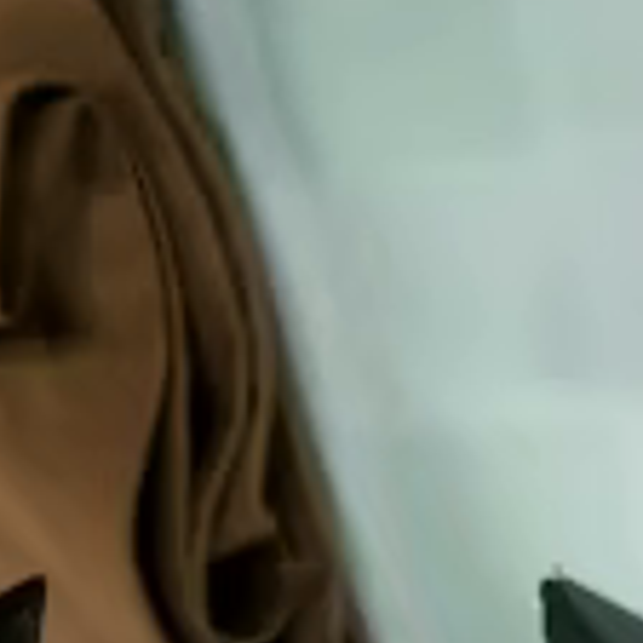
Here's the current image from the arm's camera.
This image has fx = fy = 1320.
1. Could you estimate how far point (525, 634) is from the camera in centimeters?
18.9 cm
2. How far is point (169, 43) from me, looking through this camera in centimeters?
18.4 cm
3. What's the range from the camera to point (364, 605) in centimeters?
20.5 cm
